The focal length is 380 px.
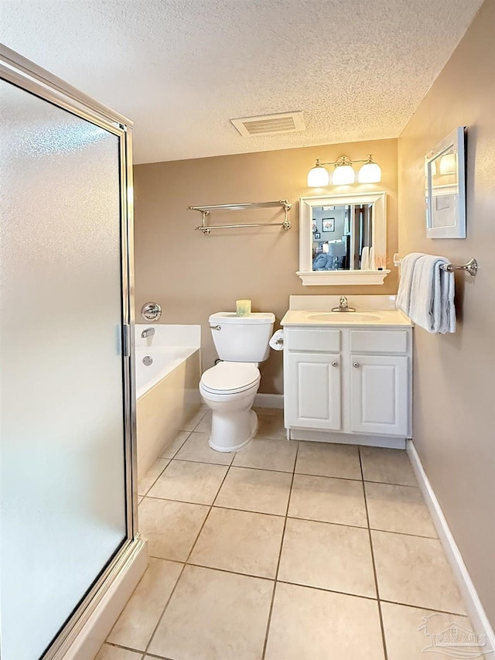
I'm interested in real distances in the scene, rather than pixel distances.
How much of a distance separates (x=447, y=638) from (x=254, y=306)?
2.19 meters

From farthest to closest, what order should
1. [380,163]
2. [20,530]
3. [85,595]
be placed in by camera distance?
1. [380,163]
2. [85,595]
3. [20,530]

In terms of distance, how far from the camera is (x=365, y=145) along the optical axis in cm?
263

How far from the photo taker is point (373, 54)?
158 cm

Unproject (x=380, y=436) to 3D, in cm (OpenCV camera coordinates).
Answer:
(84, 67, 238)

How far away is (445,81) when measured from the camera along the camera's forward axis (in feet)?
5.24

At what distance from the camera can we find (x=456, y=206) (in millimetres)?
1370

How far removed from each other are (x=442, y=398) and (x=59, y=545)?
1.53 meters

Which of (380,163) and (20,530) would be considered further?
(380,163)

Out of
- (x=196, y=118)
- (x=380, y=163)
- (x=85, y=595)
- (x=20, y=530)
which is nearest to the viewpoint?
(x=20, y=530)

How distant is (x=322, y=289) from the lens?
2834 mm

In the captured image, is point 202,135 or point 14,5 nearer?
point 14,5

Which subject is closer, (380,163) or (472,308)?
(472,308)

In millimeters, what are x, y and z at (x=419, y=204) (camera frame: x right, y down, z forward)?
(915, -666, 1999)

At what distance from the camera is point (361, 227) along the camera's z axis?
8.79ft

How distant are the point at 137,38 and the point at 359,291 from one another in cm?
201

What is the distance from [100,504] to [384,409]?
1.67 m

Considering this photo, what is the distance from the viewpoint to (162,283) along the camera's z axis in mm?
3121

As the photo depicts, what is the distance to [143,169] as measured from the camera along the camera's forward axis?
3031mm

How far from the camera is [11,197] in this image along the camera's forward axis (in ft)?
2.84

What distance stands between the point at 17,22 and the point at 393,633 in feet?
7.98

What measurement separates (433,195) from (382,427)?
1343 millimetres

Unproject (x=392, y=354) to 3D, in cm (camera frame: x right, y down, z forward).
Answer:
(86, 15, 224)
